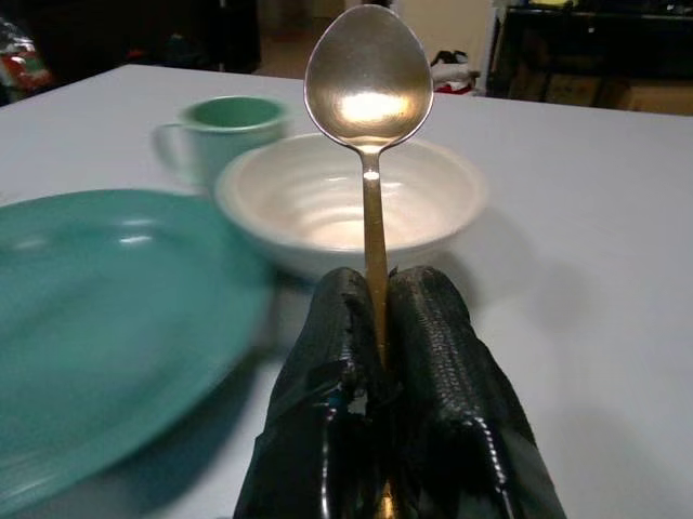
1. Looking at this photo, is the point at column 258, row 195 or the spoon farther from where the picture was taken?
the point at column 258, row 195
